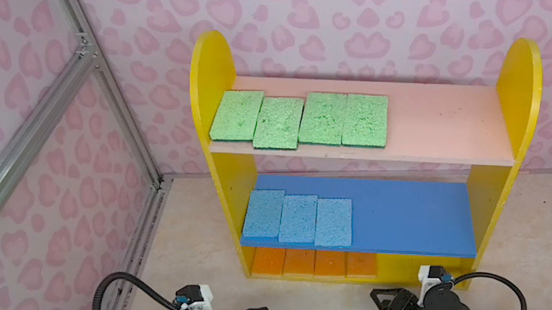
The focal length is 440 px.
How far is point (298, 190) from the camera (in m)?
0.987
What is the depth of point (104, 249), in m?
1.044
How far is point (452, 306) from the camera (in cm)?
69.7
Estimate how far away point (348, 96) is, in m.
0.758
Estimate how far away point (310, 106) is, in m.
0.744
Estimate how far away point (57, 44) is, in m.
0.866
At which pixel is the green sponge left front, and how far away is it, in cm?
(236, 119), 71.8 cm
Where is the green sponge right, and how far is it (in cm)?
(323, 115), 72.6 cm
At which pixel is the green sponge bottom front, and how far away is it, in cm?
(277, 128), 70.8 cm
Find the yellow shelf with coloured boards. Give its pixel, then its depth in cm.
(269, 228), 91.9 cm
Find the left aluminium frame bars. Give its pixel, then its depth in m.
(90, 48), 0.925 m
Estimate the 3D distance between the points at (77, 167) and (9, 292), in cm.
29.8
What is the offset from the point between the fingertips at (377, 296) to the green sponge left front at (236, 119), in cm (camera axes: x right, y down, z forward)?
-24.4, -32.3, -17.5
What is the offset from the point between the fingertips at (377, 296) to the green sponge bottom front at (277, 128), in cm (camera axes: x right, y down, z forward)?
-17.7, -30.6, -18.5
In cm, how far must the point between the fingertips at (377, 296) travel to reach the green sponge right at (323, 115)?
38.5
